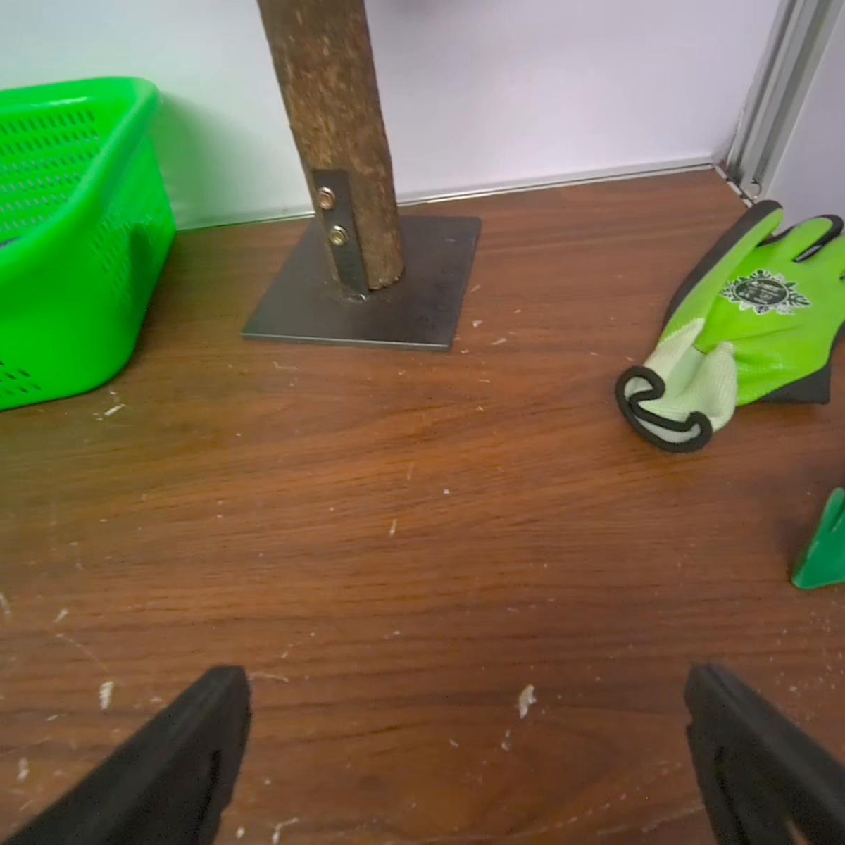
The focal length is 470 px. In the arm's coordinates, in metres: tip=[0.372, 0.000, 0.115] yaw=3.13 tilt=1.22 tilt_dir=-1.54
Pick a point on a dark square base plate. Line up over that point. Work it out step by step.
Dark square base plate: at (438, 293)
Where the gripper would land: (466, 784)
Offset right in the image ≈ -0.008 m
Offset up in the image ≈ 0.264 m
Image right, in the arm's axes = (cos(yaw), sin(yaw)) = (cos(3.13), sin(3.13)) = (-1.000, 0.012)
Image up, in the arm's axes = (-sin(yaw), cos(yaw)) = (-0.012, -1.000)
Move = offset right · image right + offset up · image up = -0.008 · (-1.000, 0.012) + 0.264 · (-0.012, -1.000) = (0.005, -0.264) m
New position = tip + move = (0.372, 0.000) + (0.005, -0.264) = (0.377, -0.264) m
Distance to move = √(0.005² + (-0.264)²) = 0.264 m
Lined up before the move (within 0.02 m)? 0.264 ≥ 0.02, so no
